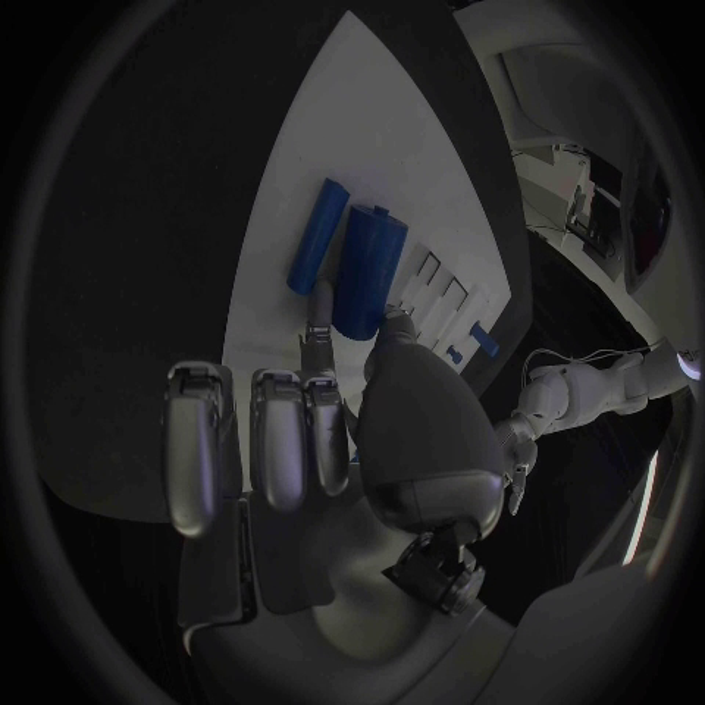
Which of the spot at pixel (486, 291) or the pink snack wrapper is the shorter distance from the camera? pink snack wrapper not visible
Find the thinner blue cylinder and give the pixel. (316, 237)
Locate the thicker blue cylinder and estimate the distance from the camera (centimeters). (363, 270), 10.0 cm
